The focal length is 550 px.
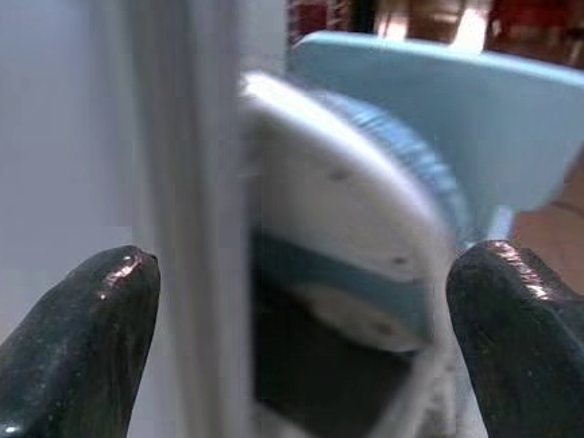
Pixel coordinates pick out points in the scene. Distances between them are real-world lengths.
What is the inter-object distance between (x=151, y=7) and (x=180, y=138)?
4.2cm

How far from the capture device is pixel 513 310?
8.0cm

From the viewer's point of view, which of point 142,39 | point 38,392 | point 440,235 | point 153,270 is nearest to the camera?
point 38,392

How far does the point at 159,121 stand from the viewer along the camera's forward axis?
0.18 m

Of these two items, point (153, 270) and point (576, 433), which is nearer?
point (576, 433)

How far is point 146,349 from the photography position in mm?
93

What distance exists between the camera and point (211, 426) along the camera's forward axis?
0.28 meters

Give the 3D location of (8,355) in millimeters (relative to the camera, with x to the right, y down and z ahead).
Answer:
(-34, 16, 63)

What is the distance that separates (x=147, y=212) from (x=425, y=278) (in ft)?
0.62

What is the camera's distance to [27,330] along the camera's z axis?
0.219 ft

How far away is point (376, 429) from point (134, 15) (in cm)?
42.6

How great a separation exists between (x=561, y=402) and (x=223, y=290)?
165 millimetres

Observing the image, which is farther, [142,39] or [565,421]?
[142,39]

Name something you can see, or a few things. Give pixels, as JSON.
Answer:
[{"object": "folding chair", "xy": [437, 154]}]

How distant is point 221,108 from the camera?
179 millimetres

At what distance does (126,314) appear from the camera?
8.0 centimetres

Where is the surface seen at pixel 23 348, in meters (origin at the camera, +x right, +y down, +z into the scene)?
(-0.032, 0.016, 0.063)

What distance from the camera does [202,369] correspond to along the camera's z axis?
24.9cm
